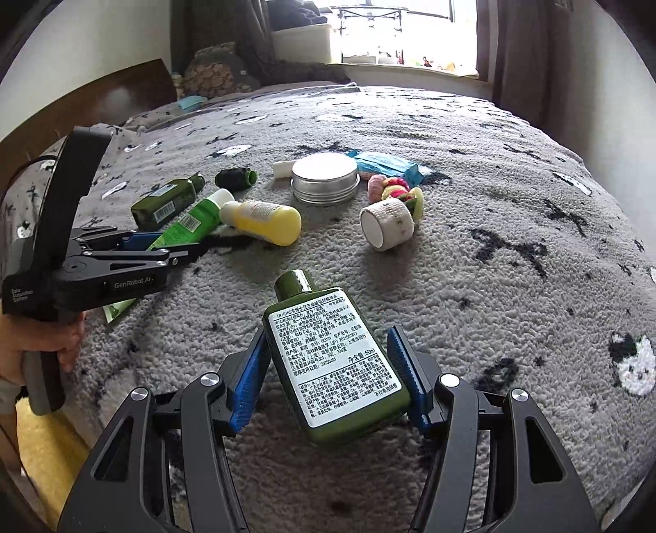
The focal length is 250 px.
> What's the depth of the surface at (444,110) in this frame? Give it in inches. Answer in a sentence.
Measured from the camera, the surface at (444,110) is 20.4 inches away.
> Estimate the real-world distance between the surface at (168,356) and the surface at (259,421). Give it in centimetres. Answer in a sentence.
The 3D distance between the surface at (168,356) and the surface at (259,421) comes to 7.5 centimetres.
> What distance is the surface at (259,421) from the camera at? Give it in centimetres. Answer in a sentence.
From the viewpoint of this photo, the surface at (259,421) is 10.5 centimetres away.
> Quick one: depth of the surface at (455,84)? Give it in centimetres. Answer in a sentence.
The surface at (455,84) sits 109.0 centimetres from the camera.
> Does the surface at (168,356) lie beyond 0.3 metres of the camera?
No
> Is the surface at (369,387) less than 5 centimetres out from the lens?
No
